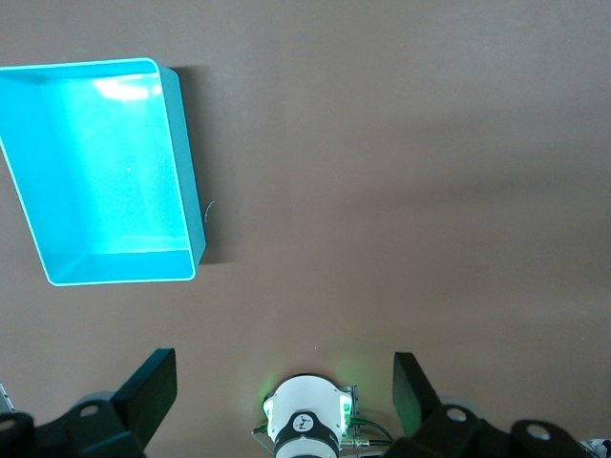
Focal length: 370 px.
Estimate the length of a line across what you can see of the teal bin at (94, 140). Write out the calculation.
True span ≈ 26.2 cm
Edge pixels: (14, 179), (192, 167)
Span in the image = √((192 - 14)² + (179 - 167)²) = 178 px
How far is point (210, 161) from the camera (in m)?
0.620
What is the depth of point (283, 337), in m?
0.746
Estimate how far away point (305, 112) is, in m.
0.591
